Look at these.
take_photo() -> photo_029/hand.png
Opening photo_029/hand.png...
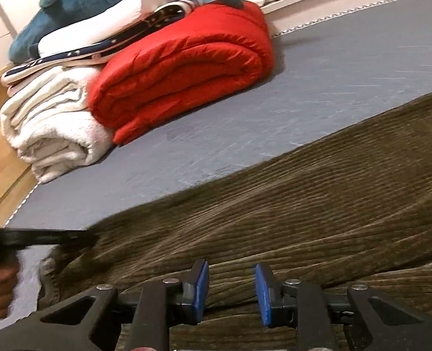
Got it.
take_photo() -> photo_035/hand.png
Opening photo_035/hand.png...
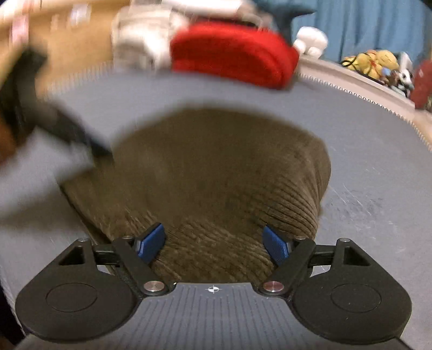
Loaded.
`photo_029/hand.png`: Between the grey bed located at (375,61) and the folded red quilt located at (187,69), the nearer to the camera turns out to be the grey bed.
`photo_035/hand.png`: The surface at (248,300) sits five centimetres from the camera.
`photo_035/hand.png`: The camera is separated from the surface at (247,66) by seventy-nine centimetres.
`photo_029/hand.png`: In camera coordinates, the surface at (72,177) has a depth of one hundred nine centimetres.
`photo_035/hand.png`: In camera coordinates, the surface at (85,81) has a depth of one hundred two centimetres.
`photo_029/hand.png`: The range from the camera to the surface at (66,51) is ninety-four centimetres.
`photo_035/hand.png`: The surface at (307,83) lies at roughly one hundred two centimetres from the camera.
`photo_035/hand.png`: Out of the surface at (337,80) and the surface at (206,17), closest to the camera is the surface at (206,17).
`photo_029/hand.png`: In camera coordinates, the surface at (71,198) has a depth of eighty-six centimetres.
